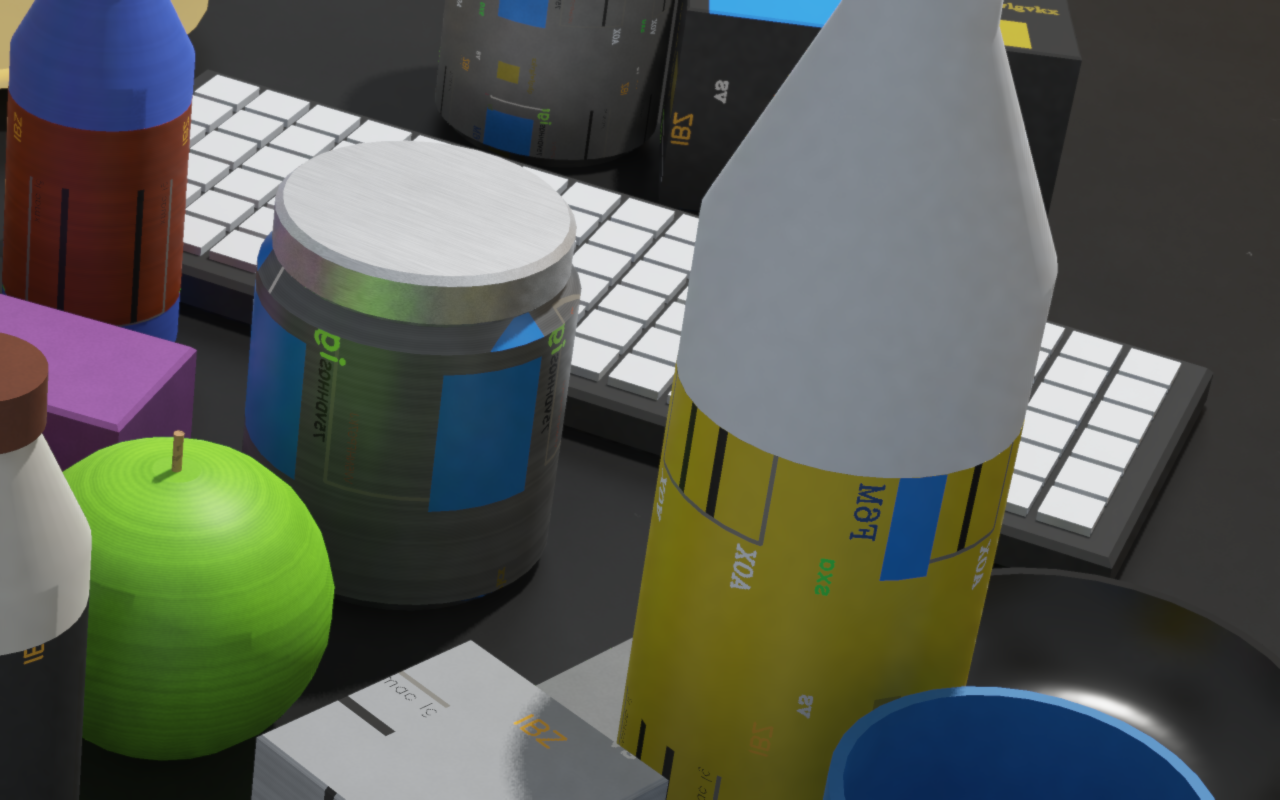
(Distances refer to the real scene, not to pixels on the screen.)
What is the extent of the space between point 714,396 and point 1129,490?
0.976 ft

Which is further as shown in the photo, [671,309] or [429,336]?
[671,309]

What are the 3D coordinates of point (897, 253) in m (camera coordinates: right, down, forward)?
(0.051, -0.029, 0.638)

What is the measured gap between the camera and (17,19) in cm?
113.4

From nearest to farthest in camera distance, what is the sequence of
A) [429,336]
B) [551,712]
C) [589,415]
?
1. [551,712]
2. [429,336]
3. [589,415]

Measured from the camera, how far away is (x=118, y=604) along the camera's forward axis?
2.445ft

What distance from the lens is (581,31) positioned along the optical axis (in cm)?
106.6

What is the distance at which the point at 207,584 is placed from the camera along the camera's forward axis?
0.748 metres

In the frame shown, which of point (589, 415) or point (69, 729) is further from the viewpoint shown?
point (589, 415)

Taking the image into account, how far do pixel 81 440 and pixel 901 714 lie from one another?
0.284 meters

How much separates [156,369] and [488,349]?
4.49 inches

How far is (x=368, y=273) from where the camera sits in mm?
805

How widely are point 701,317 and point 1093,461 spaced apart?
302 mm

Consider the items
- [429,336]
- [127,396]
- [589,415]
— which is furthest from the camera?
[589,415]

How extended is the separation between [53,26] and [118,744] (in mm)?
232

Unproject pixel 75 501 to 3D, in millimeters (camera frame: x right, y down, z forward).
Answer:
(-122, 22, 693)

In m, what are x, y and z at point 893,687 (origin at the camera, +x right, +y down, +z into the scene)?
(0.055, 0.062, 0.689)

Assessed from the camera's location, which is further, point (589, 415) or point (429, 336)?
point (589, 415)

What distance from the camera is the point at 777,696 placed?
0.687 metres

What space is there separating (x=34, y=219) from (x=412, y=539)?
0.545 ft

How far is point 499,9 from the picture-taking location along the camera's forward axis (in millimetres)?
1067

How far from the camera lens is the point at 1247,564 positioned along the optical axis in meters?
0.934

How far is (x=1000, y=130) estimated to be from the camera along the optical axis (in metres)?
0.643
